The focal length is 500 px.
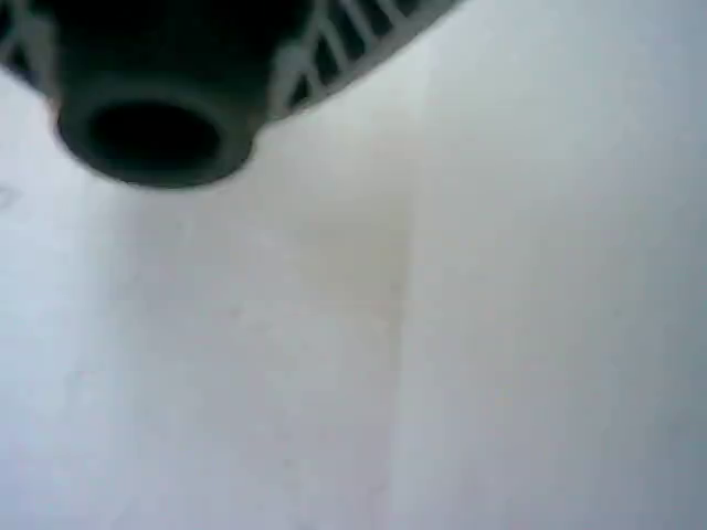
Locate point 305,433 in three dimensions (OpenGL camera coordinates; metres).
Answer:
(-0.014, -0.061, -0.173)

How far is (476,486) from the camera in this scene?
181 millimetres

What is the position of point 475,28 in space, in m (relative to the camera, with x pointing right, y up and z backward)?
(0.040, 0.072, -0.159)

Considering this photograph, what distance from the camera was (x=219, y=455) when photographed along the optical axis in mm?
172

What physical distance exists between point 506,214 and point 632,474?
109 mm

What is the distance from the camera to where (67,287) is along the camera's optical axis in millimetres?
160

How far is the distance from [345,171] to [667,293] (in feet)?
0.396

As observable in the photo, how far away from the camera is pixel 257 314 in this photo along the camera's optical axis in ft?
0.545

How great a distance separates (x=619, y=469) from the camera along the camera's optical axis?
0.604 feet

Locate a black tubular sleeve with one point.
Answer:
(155,133)

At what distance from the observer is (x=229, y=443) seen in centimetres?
17.1

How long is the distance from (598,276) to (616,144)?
45mm

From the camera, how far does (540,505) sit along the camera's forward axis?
184 mm

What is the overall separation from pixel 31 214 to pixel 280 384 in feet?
0.312

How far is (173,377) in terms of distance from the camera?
0.548 feet
